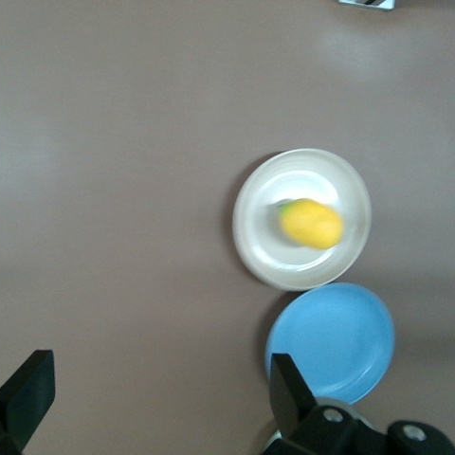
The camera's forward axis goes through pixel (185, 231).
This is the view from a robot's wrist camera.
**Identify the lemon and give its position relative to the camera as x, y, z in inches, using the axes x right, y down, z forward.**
[6.3, -0.4, 18.5]

